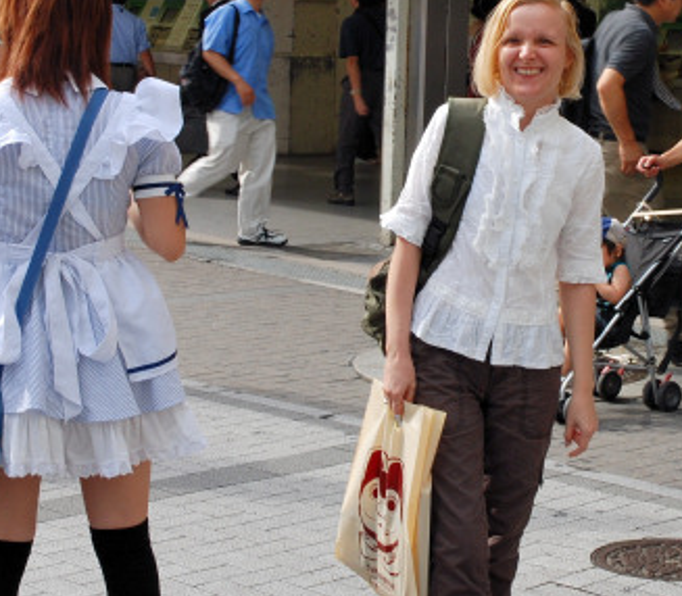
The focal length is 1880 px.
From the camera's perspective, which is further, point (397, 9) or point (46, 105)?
point (397, 9)

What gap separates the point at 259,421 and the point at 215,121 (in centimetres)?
501

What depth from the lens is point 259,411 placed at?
7.85m

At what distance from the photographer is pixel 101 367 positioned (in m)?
3.90

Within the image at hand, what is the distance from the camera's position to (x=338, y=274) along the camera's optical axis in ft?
38.0

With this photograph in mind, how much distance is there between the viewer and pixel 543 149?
4213 mm

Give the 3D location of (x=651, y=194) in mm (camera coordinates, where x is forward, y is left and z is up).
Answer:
(8321, -1377, 458)

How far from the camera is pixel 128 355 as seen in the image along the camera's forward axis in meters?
3.95

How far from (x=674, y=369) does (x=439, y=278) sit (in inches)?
197

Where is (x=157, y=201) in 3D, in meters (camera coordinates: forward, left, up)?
(3.99, 0.39, 0.21)

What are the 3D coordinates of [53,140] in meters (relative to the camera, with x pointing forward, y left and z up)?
(3.91, 0.60, 0.33)

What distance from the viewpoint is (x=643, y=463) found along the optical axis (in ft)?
23.5

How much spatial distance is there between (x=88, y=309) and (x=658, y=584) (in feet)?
7.90

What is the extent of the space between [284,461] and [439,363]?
289cm

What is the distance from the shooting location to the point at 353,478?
4.26 m

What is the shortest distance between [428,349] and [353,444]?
3.14 meters

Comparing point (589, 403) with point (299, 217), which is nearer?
point (589, 403)

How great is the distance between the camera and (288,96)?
18352mm

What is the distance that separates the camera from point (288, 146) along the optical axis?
730 inches

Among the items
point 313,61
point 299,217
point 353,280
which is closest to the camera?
point 353,280

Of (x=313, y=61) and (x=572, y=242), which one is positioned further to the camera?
(x=313, y=61)

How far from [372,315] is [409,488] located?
64 cm

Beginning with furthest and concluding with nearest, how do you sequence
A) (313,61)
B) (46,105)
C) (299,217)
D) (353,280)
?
(313,61)
(299,217)
(353,280)
(46,105)
